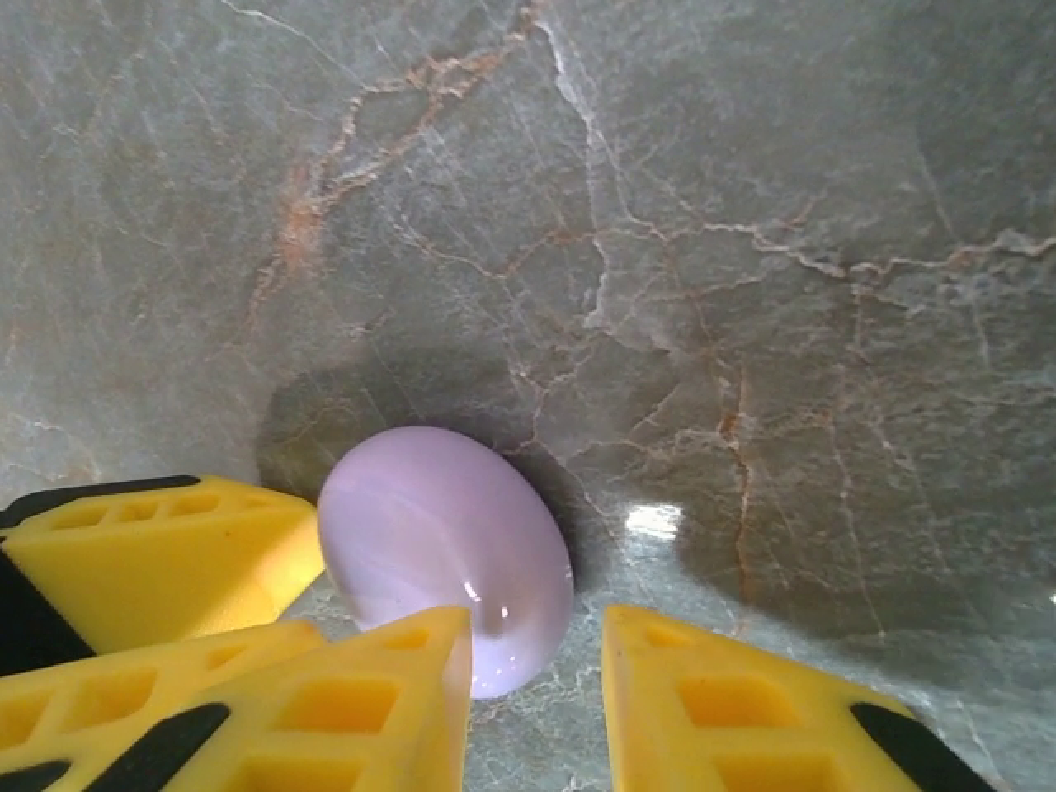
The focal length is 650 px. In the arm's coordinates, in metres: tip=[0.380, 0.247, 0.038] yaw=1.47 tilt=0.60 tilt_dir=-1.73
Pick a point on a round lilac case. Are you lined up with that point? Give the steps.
Round lilac case: at (431, 520)
Going straight down, the gripper lands at: (552, 616)
Offset right in the image ~ -0.018 m
Offset up in the image ~ 0.013 m
Image right, in the arm's axes = (cos(yaw), sin(yaw)) = (cos(1.47), sin(1.47)) = (0.101, 0.995)
Image up, in the arm's axes = (-sin(yaw), cos(yaw)) = (-0.995, 0.101)
Move = offset right * image right + offset up * image up = -0.018 * (0.101, 0.995) + 0.013 * (-0.995, 0.101) = (-0.015, -0.017) m
Target = tip + move = (0.380, 0.247) + (-0.015, -0.017) = (0.365, 0.230) m
Length of the move = sqrt((-0.015)**2 + (-0.017)**2) = 0.023 m
Lined up (within 0.02 m)? 0.023 >= 0.02, so no
